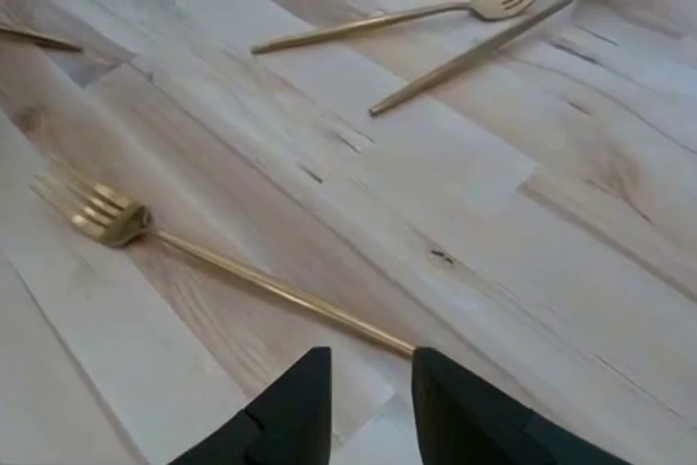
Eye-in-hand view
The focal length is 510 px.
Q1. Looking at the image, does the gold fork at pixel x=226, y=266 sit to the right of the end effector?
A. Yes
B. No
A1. B

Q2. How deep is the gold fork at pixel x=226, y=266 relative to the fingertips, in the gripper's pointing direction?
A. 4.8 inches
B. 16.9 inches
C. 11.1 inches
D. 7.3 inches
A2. A

